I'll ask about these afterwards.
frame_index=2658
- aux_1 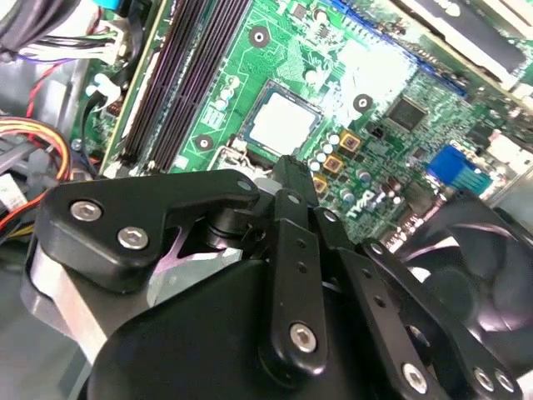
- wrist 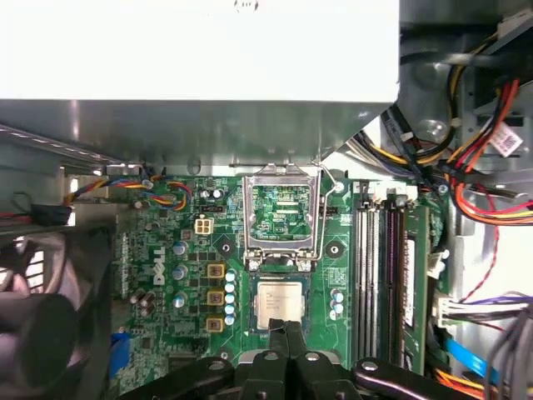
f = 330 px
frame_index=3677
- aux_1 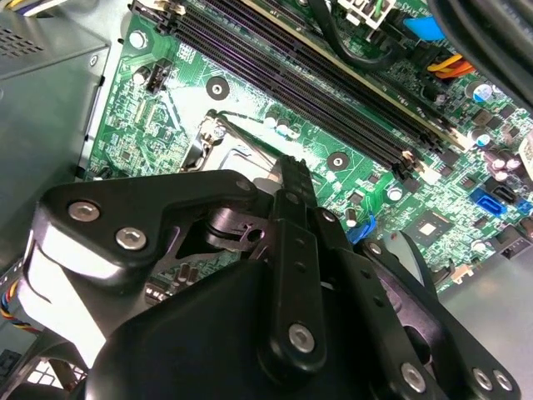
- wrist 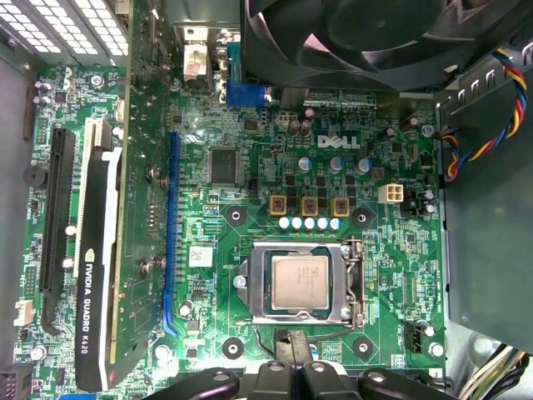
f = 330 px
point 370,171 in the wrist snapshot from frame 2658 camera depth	23.9 cm
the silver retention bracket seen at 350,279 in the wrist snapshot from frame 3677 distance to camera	19.0 cm
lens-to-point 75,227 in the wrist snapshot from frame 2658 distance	14.8 cm
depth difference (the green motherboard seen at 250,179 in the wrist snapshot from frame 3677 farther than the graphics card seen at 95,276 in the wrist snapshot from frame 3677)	7.6 cm
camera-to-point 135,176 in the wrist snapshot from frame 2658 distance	23.0 cm
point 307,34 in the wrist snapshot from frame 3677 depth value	12.4 cm
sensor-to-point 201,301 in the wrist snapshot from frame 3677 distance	18.7 cm
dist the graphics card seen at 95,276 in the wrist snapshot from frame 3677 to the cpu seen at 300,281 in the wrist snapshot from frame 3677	10.7 cm
